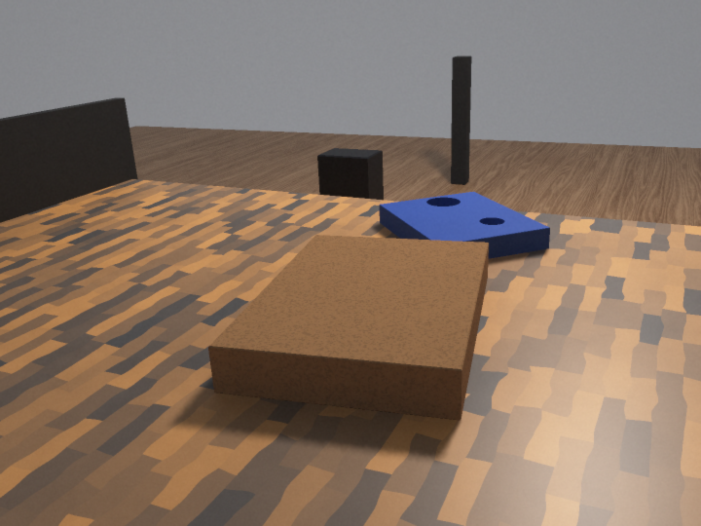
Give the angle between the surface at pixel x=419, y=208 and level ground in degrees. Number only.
0
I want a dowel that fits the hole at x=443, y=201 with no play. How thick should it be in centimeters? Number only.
4.2
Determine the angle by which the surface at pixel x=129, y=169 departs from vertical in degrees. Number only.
0
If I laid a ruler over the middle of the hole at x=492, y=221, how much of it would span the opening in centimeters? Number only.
2.8
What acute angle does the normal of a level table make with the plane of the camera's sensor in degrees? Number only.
21
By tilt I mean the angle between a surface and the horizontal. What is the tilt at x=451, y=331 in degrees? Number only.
0
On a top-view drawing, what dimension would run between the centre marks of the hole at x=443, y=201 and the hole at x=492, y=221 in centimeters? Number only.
9.6
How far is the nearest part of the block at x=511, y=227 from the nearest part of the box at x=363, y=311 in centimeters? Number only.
2.3
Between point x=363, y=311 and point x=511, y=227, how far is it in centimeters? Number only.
27.9
